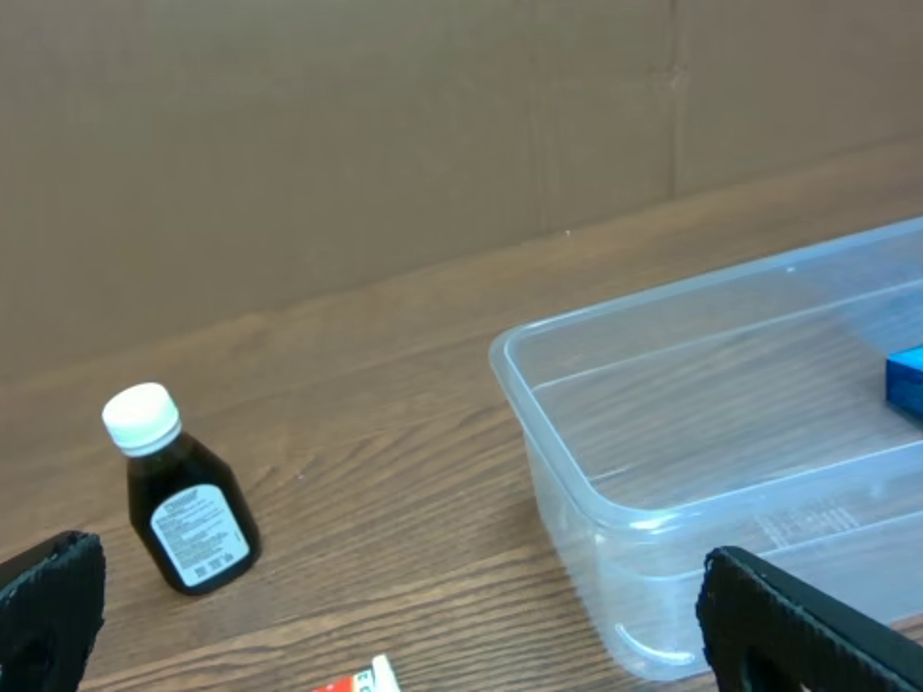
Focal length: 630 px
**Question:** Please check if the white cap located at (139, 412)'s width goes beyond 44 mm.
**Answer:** No

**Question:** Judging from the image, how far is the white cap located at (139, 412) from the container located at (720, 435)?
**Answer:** The vector from the white cap located at (139, 412) to the container located at (720, 435) has a length of 296 mm.

